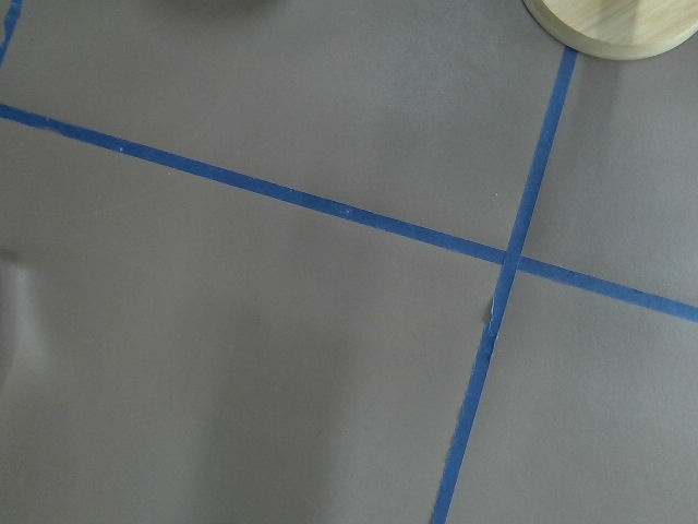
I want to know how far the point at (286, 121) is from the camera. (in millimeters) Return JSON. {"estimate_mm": 362}
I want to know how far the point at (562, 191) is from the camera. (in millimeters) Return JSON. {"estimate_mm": 354}
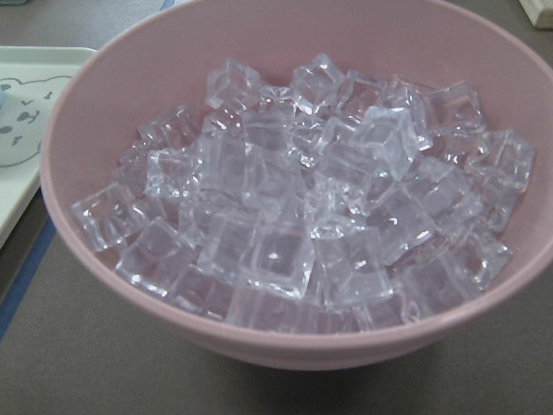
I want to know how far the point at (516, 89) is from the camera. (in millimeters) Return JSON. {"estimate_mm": 181}
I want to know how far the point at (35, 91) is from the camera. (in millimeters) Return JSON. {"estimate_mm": 348}
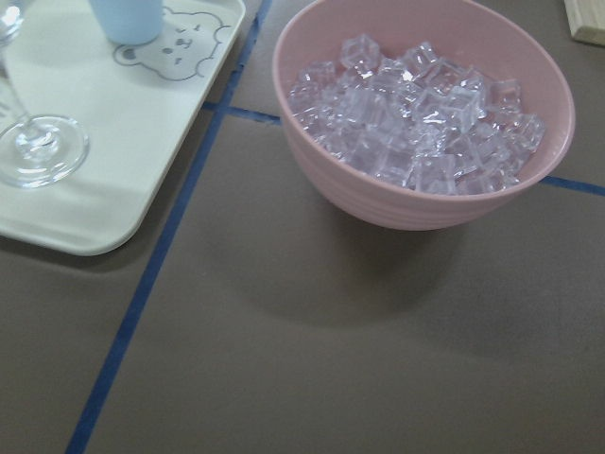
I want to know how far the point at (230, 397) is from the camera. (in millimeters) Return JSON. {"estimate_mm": 265}
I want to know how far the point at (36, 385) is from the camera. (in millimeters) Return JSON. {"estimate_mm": 258}
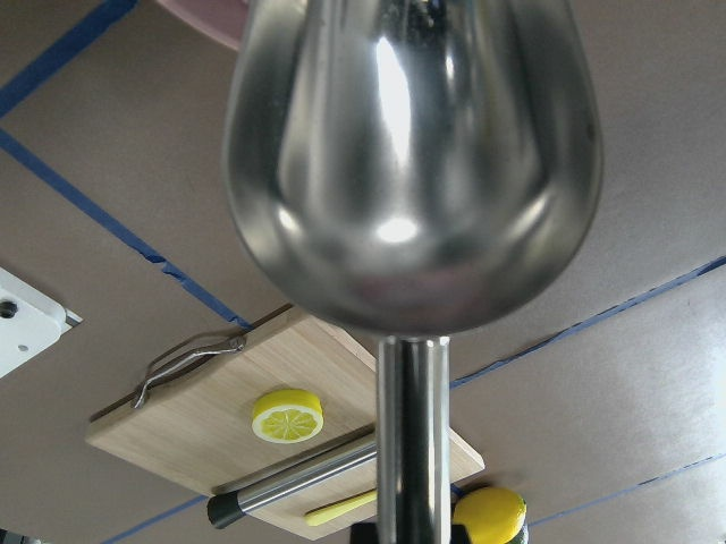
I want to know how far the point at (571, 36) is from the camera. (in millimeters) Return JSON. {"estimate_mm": 107}
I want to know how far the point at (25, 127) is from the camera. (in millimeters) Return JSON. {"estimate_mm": 278}
